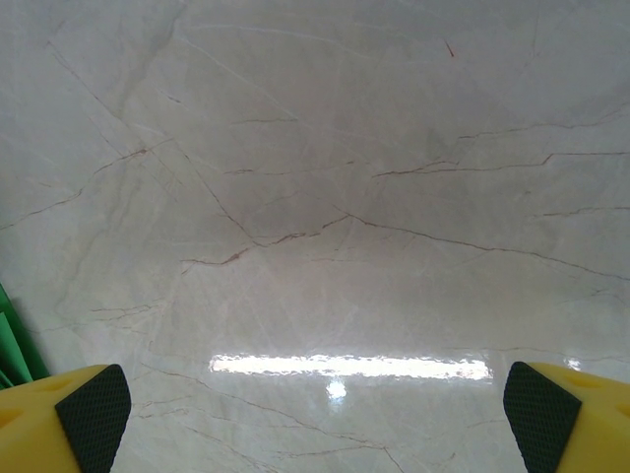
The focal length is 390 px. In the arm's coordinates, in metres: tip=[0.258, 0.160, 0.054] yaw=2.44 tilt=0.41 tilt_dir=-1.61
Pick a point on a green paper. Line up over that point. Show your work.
Green paper: at (37, 370)
Where the gripper would land: (349, 319)
Error right in the image ~ -0.150 m
Error up in the image ~ -0.038 m
Image right, in the arm's axes = (cos(yaw), sin(yaw)) = (cos(2.44), sin(2.44)) = (-0.764, 0.645)
Image up, in the arm's axes = (-sin(yaw), cos(yaw)) = (-0.645, -0.764)
Move = error right * image right + error up * image up = -0.150 * (-0.764, 0.645) + (-0.038) * (-0.645, -0.764) = (0.139, -0.068) m
Goal = tip + move = (0.258, 0.160) + (0.139, -0.068) = (0.397, 0.092) m
Distance to move = sqrt(0.139**2 + (-0.068)**2) = 0.155 m
Lined up before the move (within 0.02 m)? 0.155 >= 0.02, so no
